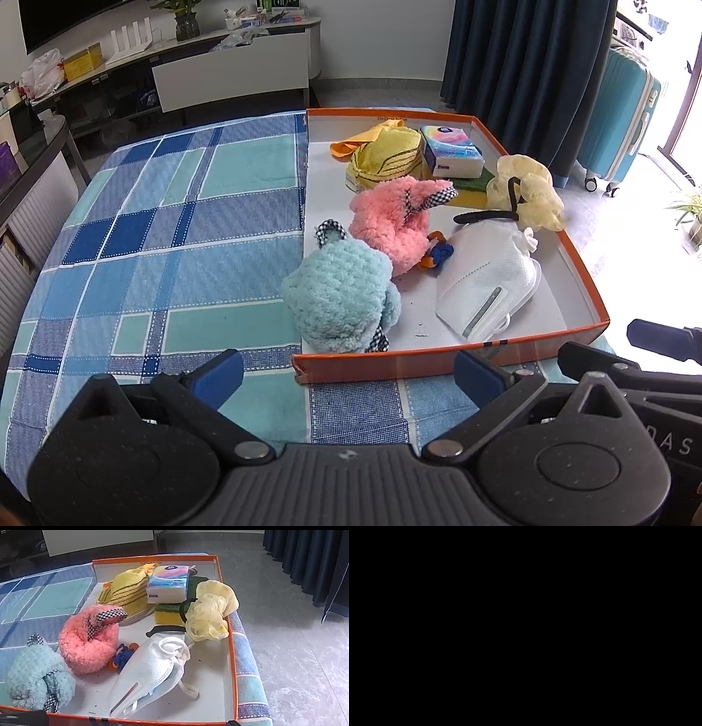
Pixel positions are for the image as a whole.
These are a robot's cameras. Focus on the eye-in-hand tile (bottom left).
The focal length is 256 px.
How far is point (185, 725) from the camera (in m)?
0.212
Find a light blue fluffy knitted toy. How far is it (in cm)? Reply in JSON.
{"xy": [34, 677], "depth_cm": 22.3}
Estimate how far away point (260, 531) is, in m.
1.559
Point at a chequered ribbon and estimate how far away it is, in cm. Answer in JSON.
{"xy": [100, 624], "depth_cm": 28.0}
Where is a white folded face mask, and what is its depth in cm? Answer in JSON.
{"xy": [150, 674], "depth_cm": 24.0}
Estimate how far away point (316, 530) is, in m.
0.880
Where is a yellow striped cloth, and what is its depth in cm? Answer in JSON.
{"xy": [127, 589], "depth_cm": 32.9}
